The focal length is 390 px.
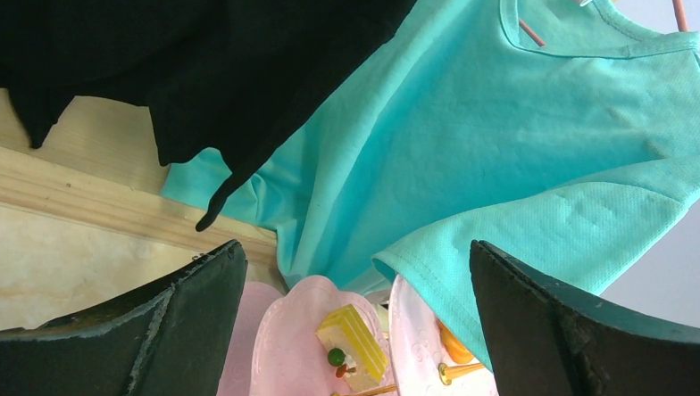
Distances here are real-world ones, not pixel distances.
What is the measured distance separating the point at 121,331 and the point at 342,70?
0.189 meters

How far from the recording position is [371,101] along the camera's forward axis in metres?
0.377

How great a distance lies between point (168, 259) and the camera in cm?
37.2

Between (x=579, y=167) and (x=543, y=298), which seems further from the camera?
(x=579, y=167)

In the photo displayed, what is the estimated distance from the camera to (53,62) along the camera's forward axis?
0.909 feet

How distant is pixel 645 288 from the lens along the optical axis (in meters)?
0.763

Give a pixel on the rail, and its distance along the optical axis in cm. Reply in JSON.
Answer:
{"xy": [79, 193], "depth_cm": 29.8}

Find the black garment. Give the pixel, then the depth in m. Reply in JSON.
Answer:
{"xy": [195, 56], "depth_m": 0.270}

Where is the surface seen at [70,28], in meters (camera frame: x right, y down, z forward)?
(-0.186, -0.113, 0.257)

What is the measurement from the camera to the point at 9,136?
0.318 metres

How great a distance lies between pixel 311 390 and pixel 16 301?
22.1 cm

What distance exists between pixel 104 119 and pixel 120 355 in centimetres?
38.9

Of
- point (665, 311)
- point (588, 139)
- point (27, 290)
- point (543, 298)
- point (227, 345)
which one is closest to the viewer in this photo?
point (543, 298)

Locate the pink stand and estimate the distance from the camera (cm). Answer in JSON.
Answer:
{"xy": [276, 368], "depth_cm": 27.9}

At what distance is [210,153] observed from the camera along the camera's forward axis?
44.8 cm

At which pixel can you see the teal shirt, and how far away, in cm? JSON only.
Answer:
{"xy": [525, 118], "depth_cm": 28.2}

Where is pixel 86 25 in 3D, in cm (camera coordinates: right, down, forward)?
(-17.5, -11.5, 25.6)

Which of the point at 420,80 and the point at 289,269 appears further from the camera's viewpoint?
the point at 289,269

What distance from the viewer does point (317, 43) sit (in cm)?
25.0

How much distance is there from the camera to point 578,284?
8.39 inches
